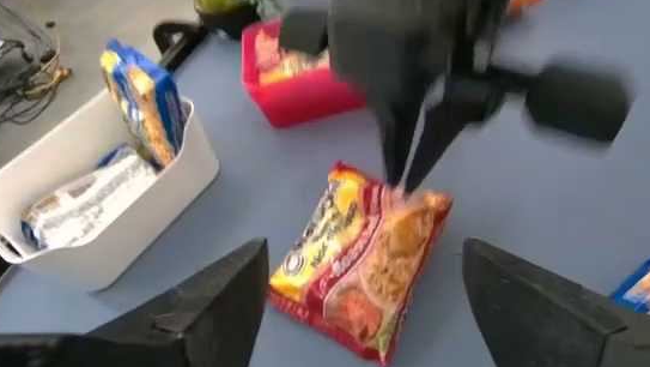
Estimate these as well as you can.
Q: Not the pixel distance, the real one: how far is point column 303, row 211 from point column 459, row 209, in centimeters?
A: 13.9 centimeters.
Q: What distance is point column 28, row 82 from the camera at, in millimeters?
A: 2521 millimeters.
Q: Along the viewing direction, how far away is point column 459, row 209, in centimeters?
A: 32.7 centimeters.
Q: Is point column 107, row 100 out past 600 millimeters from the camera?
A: Nope.
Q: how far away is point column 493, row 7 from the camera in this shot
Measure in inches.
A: 7.2 inches.
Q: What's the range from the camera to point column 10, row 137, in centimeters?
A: 217.4 centimeters.
